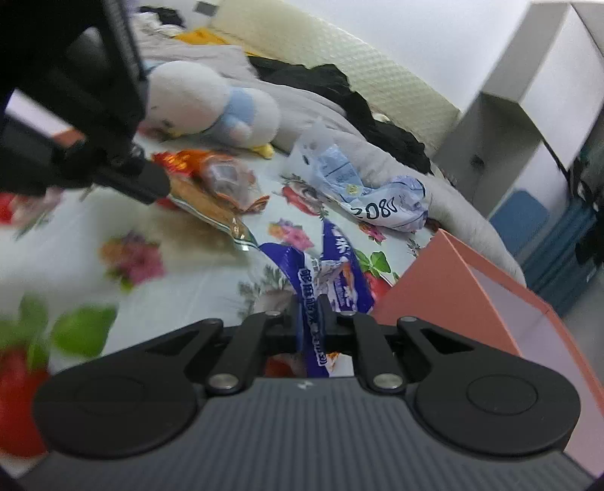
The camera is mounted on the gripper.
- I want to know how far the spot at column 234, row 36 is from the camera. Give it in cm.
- 143.1 cm, roughly.
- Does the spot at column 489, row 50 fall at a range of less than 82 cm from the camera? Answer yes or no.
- No
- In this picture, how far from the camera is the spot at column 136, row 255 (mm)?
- Around 188 mm.
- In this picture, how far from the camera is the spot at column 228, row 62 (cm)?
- Looks like 73.5 cm.
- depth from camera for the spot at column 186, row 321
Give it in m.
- The depth is 0.172 m.
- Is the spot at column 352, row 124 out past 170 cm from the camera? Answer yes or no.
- No
